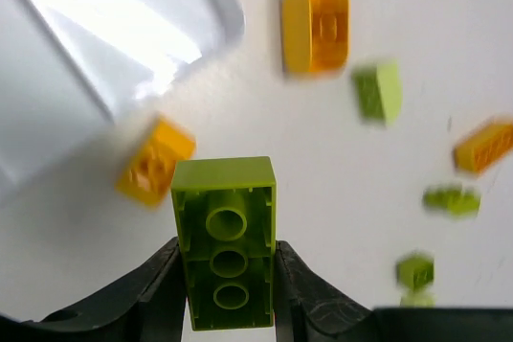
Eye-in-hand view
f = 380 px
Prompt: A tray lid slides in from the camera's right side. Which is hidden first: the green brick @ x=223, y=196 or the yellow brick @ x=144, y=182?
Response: the green brick

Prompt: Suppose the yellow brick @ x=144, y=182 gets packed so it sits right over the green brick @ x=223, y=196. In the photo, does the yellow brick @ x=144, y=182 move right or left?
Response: right

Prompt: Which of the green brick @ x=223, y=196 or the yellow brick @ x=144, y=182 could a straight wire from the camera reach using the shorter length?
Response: the green brick

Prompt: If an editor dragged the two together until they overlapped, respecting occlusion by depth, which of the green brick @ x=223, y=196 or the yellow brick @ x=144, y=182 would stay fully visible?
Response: the green brick

